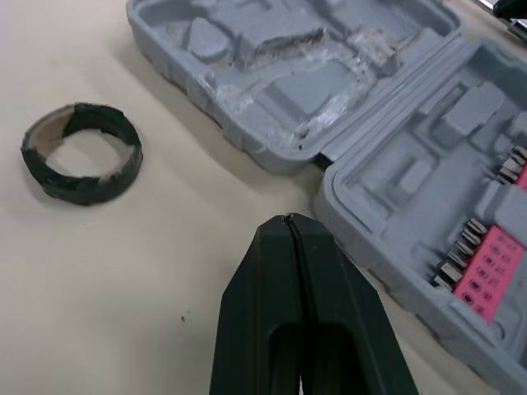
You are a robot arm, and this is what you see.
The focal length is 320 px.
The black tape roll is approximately 4.1cm in width.
